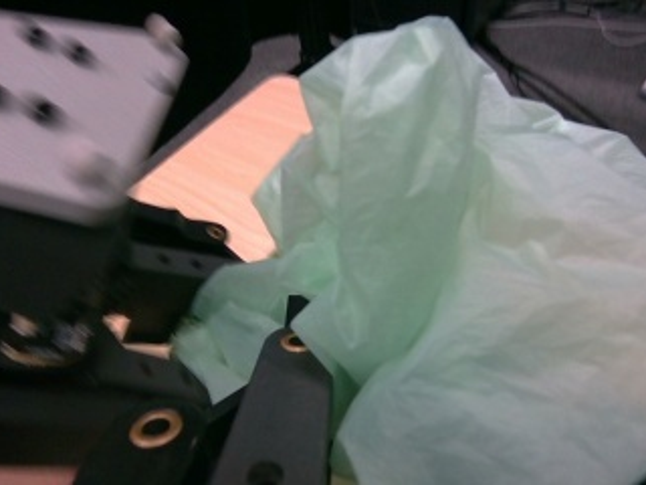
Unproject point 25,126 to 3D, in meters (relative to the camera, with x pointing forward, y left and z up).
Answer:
(0.078, 0.054, 0.021)

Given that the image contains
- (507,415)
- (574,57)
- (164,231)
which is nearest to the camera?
(507,415)

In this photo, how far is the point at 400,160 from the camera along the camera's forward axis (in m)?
0.086

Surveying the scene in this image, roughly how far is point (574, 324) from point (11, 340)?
0.109 metres

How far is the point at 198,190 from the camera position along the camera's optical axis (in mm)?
481

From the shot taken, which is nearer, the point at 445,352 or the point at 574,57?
the point at 445,352

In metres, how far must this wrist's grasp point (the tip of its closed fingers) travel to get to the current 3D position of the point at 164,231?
0.058

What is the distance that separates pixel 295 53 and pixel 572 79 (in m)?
1.022

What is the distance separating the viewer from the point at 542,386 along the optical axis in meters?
0.074

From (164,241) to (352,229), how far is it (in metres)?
0.074

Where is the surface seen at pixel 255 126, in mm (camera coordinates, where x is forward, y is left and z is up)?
(542, 84, 144)

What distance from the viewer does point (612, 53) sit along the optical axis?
161.5 centimetres

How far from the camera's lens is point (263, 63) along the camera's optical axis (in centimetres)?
181.0

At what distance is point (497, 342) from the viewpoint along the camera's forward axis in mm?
76

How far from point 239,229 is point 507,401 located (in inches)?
15.17

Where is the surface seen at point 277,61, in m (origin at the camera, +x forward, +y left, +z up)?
(1.795, 0.187, 0.744)

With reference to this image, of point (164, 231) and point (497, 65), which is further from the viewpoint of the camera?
point (497, 65)

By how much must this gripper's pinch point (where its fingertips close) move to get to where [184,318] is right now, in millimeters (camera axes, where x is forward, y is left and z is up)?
(22, 49, -17)

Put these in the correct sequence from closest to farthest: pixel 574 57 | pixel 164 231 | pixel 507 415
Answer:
pixel 507 415 < pixel 164 231 < pixel 574 57

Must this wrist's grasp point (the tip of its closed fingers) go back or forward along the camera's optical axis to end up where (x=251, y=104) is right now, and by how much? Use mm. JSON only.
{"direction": "forward", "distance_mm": 460}

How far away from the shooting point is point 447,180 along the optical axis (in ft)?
0.284

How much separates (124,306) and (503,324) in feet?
0.295

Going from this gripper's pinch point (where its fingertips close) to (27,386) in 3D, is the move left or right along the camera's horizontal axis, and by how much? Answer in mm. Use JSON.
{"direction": "left", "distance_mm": 67}

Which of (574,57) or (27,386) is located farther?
(574,57)

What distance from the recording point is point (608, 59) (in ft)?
5.237

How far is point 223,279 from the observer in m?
0.126

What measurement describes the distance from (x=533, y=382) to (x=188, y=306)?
0.094 m
